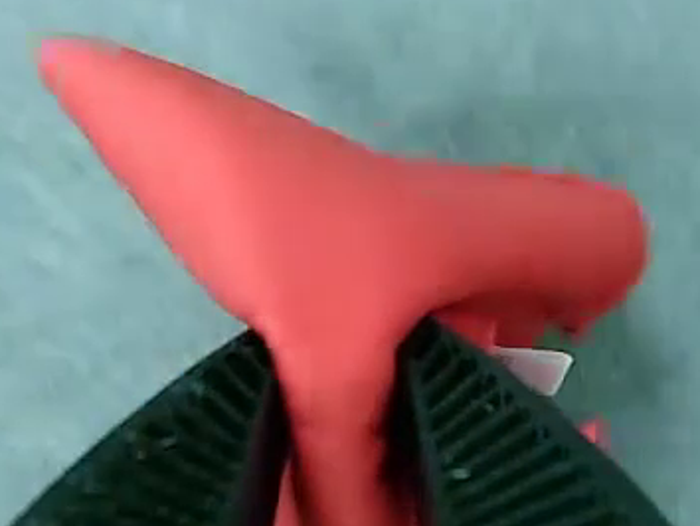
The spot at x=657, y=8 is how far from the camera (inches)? about 13.9 inches
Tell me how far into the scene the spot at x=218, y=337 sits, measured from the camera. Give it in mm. about 324 millimetres
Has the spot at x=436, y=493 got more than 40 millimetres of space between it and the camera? yes
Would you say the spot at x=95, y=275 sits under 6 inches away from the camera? no
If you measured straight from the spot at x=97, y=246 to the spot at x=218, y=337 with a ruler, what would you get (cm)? about 5.4 centimetres
